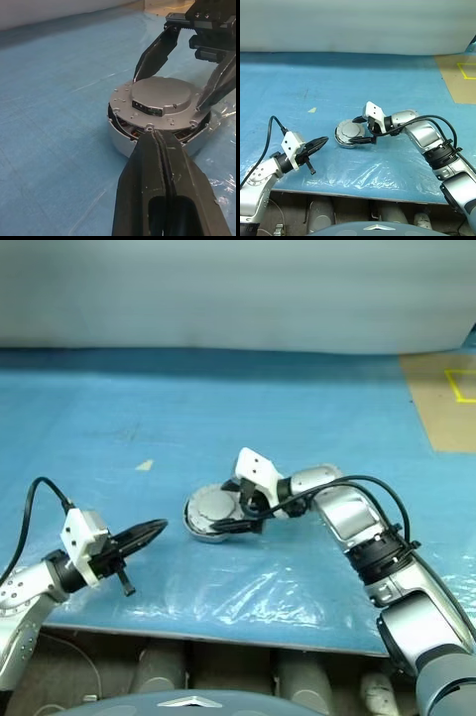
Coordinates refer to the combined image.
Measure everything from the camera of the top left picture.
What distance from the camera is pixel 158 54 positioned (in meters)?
0.20

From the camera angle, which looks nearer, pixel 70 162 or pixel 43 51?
pixel 70 162

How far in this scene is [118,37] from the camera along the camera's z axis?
1.482 feet

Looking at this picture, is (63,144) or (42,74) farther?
(42,74)

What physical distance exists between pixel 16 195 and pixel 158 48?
18.4 cm

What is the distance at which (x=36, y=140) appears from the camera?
0.20 meters

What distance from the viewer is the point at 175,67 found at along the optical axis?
324 mm

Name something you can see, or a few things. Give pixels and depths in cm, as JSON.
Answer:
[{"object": "housing", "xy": [122, 143], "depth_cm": 15.9}]

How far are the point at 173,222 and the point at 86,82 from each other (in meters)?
0.26

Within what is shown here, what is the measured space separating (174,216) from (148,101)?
106 millimetres

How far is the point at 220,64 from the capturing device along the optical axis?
0.479 feet

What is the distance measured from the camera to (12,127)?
0.735 ft

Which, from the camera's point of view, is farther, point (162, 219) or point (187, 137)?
point (187, 137)

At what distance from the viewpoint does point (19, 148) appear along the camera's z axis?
19.8 cm

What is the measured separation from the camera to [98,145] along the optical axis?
193mm

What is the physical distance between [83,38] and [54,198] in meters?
0.39

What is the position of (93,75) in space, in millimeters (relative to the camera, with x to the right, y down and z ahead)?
(-38, -67, 309)

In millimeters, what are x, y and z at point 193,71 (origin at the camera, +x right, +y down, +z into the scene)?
(127, -78, 311)
